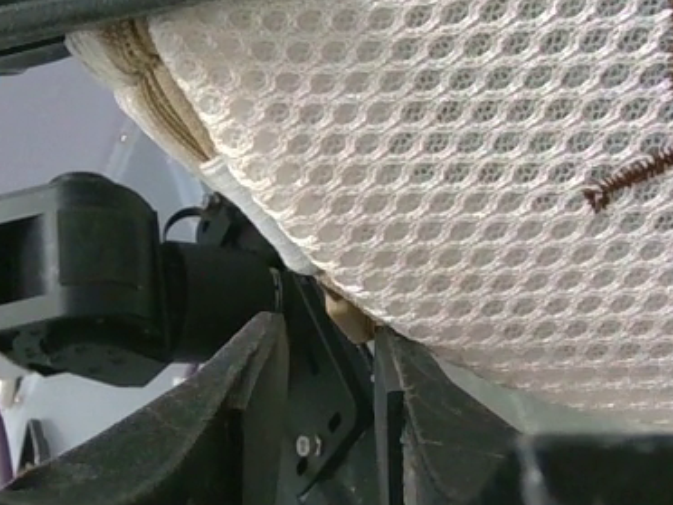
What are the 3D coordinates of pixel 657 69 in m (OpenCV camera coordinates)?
(0.044, -0.025, 0.106)

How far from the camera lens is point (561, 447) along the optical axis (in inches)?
1.42

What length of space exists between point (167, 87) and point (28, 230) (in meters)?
0.242

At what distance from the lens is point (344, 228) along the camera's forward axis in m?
0.126

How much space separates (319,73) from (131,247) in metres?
0.251

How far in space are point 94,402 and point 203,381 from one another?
0.580m

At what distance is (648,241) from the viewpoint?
0.119 m

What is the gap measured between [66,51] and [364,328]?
7.2 centimetres

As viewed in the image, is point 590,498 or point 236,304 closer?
point 590,498

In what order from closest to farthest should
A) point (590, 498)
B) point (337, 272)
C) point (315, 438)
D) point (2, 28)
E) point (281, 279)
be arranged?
point (590, 498)
point (2, 28)
point (337, 272)
point (315, 438)
point (281, 279)

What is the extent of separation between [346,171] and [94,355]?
25.4 centimetres

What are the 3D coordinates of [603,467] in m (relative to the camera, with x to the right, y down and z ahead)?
(0.012, 0.009, 0.034)

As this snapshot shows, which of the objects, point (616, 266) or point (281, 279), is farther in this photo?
point (281, 279)

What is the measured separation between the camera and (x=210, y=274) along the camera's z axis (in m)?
0.385

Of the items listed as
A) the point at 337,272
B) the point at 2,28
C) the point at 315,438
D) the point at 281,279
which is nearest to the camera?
the point at 2,28

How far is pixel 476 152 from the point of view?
0.380 ft

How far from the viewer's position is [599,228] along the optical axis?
0.393 feet

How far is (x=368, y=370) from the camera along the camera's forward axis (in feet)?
1.209

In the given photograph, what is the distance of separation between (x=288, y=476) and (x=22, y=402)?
0.517 meters

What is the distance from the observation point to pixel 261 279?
40.2 centimetres

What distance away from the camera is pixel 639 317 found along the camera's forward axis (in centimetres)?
12.6

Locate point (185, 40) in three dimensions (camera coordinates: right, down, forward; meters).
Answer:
(-0.022, -0.031, 0.114)

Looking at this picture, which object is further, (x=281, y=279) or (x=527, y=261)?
(x=281, y=279)
